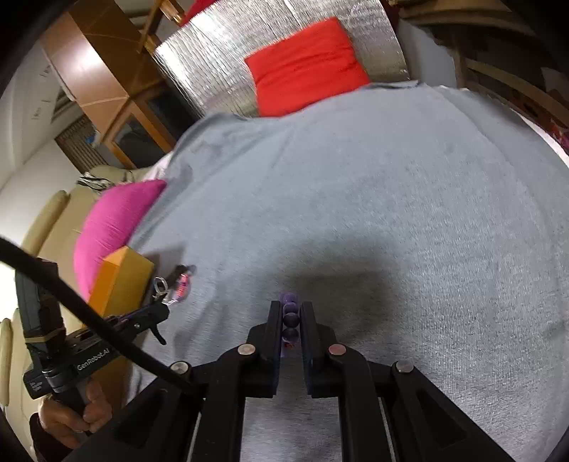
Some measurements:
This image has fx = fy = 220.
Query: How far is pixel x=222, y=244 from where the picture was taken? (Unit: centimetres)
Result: 26.8
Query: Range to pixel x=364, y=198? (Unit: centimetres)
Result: 20.4
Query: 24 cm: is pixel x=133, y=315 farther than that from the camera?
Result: Nope.
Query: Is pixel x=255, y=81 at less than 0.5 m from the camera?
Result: Nope.
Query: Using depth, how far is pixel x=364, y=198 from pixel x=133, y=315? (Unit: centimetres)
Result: 25.1
